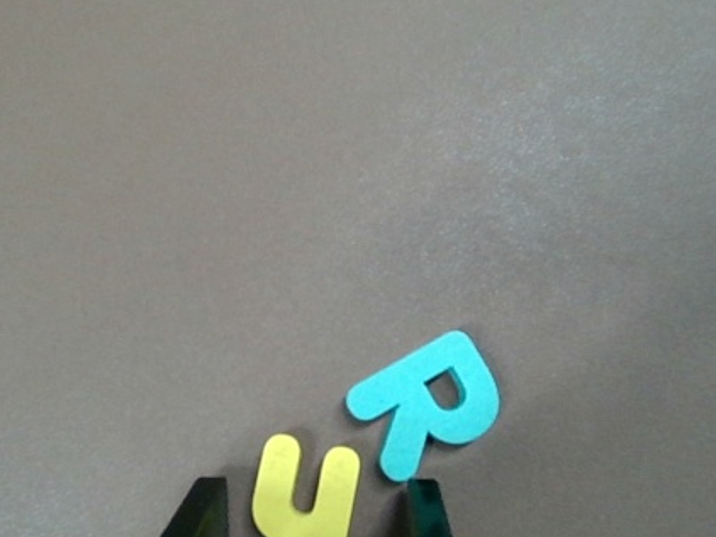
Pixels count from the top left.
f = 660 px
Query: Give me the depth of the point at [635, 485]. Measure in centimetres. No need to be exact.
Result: 16 cm
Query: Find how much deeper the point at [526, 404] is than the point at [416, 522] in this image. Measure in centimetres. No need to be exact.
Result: 3 cm
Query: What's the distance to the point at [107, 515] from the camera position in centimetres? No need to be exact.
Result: 16 cm
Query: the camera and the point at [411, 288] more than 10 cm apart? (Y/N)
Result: Y
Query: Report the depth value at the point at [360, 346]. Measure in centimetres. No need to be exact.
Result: 17 cm
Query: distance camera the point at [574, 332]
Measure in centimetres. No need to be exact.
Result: 17 cm
